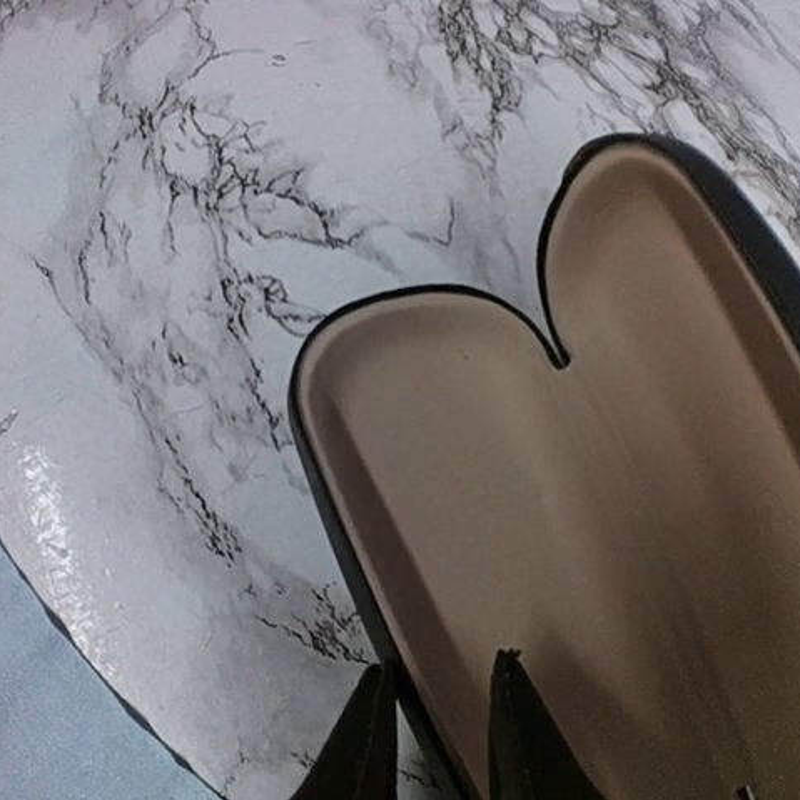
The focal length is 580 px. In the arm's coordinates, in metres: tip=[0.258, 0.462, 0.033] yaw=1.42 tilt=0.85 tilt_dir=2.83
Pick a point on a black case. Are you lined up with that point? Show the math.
Black case: pixel (635, 501)
Spot straight below the gripper: (443, 689)
Gap right in the image ≈ 0.038 m
Gap up in the image ≈ 0.034 m
Image right, in the arm's axes = (cos(yaw), sin(yaw)) = (cos(1.42), sin(1.42)) = (0.150, 0.989)
Image up, in the arm's axes = (-sin(yaw), cos(yaw)) = (-0.989, 0.150)
Move = gap right × image right + gap up × image up = 0.038 × (0.150, 0.989) + 0.034 × (-0.989, 0.150) = (-0.028, 0.043) m
Target = tip + move = (0.258, 0.462) + (-0.028, 0.043) = (0.230, 0.505) m
Length of the move = √((-0.028)² + 0.043²) = 0.051 m
Lined up (within 0.02 m)? 0.051 ≥ 0.02, so no
